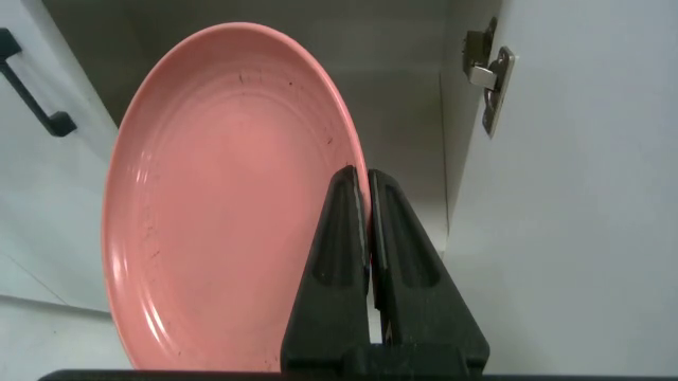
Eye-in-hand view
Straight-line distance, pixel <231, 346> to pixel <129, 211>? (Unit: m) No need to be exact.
about 0.12 meters
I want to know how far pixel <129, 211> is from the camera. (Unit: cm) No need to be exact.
about 23 centimeters
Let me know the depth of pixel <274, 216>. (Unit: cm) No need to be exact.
about 19 centimeters
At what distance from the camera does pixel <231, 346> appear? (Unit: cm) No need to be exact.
about 20 centimeters
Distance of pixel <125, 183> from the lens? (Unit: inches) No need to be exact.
about 9 inches
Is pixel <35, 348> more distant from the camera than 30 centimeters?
yes
